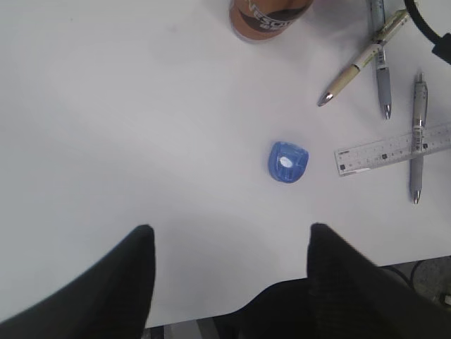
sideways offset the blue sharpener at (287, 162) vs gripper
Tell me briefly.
Looks like 6 cm right.
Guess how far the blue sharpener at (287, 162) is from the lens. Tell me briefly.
Around 35 cm.
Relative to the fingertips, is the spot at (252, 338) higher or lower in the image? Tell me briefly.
In the image, the spot at (252, 338) appears lower than the fingertips.
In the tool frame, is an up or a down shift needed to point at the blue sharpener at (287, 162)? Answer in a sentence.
Move down.
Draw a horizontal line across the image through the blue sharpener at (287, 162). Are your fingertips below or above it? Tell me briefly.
In the image, the fingertips are below the blue sharpener at (287, 162).
